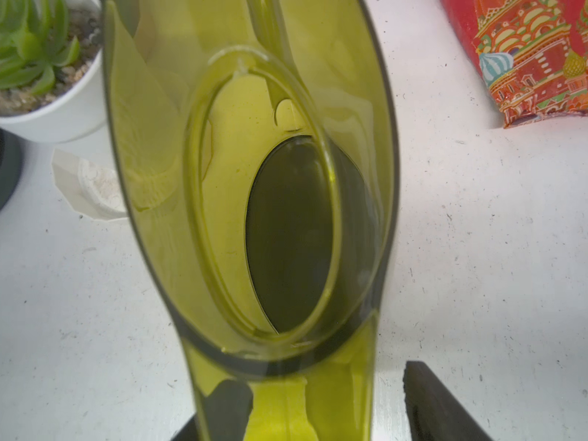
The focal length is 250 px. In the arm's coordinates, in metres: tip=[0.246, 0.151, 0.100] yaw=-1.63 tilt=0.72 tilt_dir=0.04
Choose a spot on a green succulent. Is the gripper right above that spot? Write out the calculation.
Green succulent: at (17, 39)
Going straight down, the gripper lands at: (330, 336)
Error right in the picture ≈ -0.161 m
Error up in the picture ≈ 0.147 m
Picture right, in the arm's axes = (cos(yaw), sin(yaw)) = (cos(-1.63), sin(-1.63)) = (-0.059, -0.998)
Picture up, in the arm's axes = (-sin(yaw), cos(yaw)) = (0.998, -0.059)
Move = error right × picture right + error up × picture up = -0.161 × (-0.059, -0.998) + 0.147 × (0.998, -0.059) = (0.156, 0.152) m
Target = tip + move = (0.246, 0.151) + (0.156, 0.152) = (0.402, 0.303) m
Distance to move = √(0.156² + 0.152²) = 0.218 m
Lined up (within 0.02 m)? 0.218 ≥ 0.02, so no
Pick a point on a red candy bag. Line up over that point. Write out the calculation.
Red candy bag: at (559, 56)
Going straight down, the gripper lands at: (330, 336)
Error right in the picture ≈ 0.175 m
Error up in the picture ≈ 0.195 m
Picture right, in the arm's axes = (cos(yaw), sin(yaw)) = (cos(-1.63), sin(-1.63)) = (-0.059, -0.998)
Picture up, in the arm's axes = (-sin(yaw), cos(yaw)) = (0.998, -0.059)
Move = error right × picture right + error up × picture up = 0.175 × (-0.059, -0.998) + 0.195 × (0.998, -0.059) = (0.184, -0.186) m
Target = tip + move = (0.246, 0.151) + (0.184, -0.186) = (0.430, -0.035) m
Distance to move = √(0.184² + (-0.186)²) = 0.262 m
Already lined up (within 0.02 m)? 0.262 ≥ 0.02, so no
